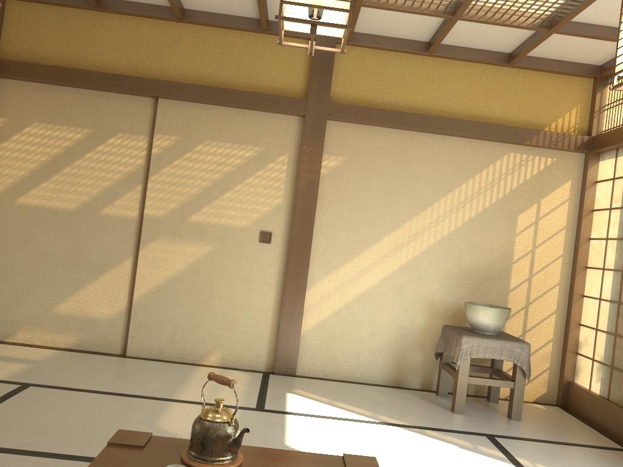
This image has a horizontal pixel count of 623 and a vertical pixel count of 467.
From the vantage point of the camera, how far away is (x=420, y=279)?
4713mm

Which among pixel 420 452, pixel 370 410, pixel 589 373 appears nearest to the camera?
pixel 420 452

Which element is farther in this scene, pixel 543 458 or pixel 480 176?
pixel 480 176

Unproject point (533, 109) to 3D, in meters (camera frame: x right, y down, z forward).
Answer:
(1.96, -1.10, 4.77)

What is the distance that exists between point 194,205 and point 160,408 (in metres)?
1.85

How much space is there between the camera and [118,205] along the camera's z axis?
15.3 ft

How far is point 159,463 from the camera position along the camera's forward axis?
6.06 feet

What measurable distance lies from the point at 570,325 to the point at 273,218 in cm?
274

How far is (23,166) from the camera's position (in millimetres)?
4621

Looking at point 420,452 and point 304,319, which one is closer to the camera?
point 420,452

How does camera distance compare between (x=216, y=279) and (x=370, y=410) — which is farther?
(x=216, y=279)

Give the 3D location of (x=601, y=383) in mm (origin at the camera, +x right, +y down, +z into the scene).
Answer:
(2302, 1191, 4285)

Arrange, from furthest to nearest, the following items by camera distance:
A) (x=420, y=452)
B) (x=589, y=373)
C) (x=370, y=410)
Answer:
(x=589, y=373) > (x=370, y=410) > (x=420, y=452)

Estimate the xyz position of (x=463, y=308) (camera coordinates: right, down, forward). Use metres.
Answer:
(1.33, 0.66, 4.72)

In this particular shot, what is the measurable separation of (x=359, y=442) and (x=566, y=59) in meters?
3.68

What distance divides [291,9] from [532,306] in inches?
150

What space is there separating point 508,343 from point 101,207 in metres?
3.51

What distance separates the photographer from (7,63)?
4.53 metres

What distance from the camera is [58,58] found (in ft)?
15.1

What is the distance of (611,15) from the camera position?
3797mm

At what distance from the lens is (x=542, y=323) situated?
475cm

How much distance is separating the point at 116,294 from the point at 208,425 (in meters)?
3.07

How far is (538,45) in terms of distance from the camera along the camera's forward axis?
4.47 metres
